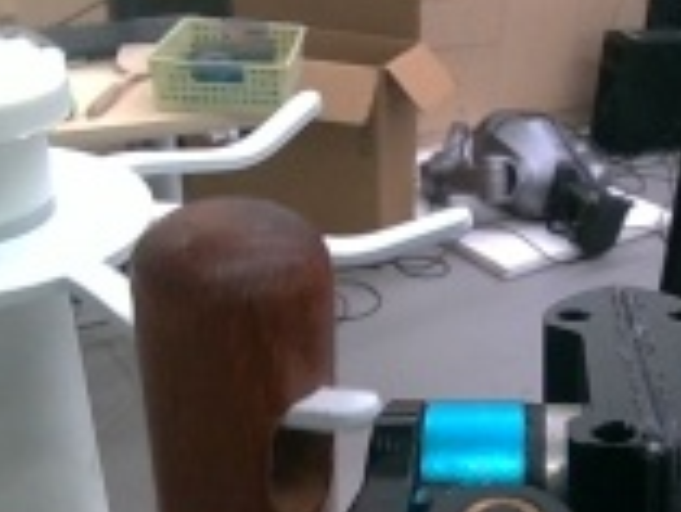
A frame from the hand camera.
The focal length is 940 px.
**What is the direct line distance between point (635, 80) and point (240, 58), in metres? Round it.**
Approximately 2.21m.

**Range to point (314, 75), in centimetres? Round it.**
Approximately 228cm.

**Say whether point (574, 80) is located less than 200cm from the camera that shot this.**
No.

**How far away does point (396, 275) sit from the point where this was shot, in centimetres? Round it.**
Approximately 248cm.

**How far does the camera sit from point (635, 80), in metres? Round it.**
Approximately 3.37m.

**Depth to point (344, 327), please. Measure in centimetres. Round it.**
Approximately 222cm.

